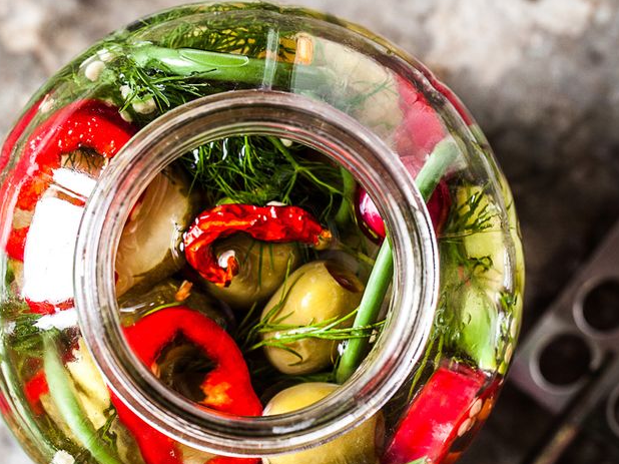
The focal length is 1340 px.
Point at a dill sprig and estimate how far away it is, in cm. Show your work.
Position in the image: (265, 173)
Endpoints: (181, 159), (344, 187)
Apparent size = √((344 − 181)² + (187 − 159)²) = 165 px
Actual size ≈ 3.5 cm
Depth = focal length × actual size / apparent size = 1340 × 3.5 / 165 = 28.4 cm
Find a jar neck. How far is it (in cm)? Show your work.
Position in the image: (336, 147)
Endpoints: (92, 192), (423, 349)
Apparent size = √((423 − 92)² + (349 − 192)²) = 366 px
Actual size ≈ 7.0 cm
Depth = focal length × actual size / apparent size = 1340 × 7.0 / 366 = 25.6 cm
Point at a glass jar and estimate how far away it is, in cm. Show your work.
Position in the image: (314, 178)
Endpoints: (29, 451), (462, 106)
Apparent size = √((462 − 29)² + (451 − 106)²) = 554 px
Actual size ≈ 11.6 cm
Depth = focal length × actual size / apparent size = 1340 × 11.6 / 554 = 28.1 cm
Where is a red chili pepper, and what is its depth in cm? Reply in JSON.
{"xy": [216, 397], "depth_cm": 27.0}
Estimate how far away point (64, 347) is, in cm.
27.6
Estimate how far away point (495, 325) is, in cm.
29.4
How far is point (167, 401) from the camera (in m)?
0.253
